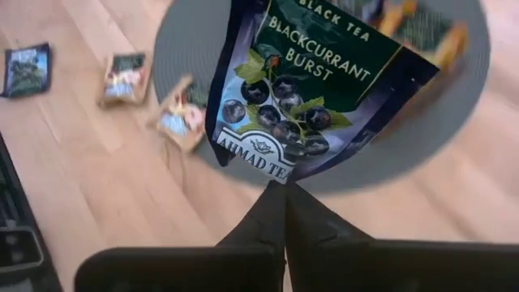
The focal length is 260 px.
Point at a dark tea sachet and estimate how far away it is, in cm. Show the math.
Position in the image: (316, 80)
Endpoints: (217, 69), (394, 114)
Size in the image = sqrt((394 - 217)**2 + (114 - 69)**2) = 183 px
True size ~ 6.8 cm
Distance from the camera = focal length * true size / size in the image = 260 * 6.8 / 183 = 9.7 cm
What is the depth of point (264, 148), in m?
0.108
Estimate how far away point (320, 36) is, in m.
0.088
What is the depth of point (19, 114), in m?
0.331
